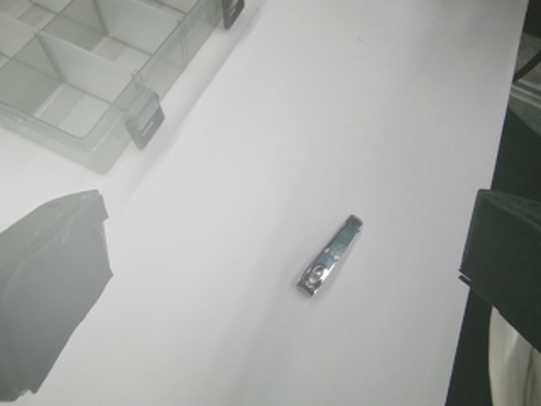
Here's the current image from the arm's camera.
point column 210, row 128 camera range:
239 mm.
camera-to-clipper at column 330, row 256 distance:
205 mm.
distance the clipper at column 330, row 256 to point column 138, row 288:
106 mm.
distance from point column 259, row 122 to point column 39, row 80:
137 mm.
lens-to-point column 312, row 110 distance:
256 mm.
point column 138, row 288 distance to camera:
193 mm.
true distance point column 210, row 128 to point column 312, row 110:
71 mm.
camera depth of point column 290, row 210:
224 mm.
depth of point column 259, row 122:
246 mm.
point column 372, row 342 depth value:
199 mm.
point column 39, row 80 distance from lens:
218 mm.
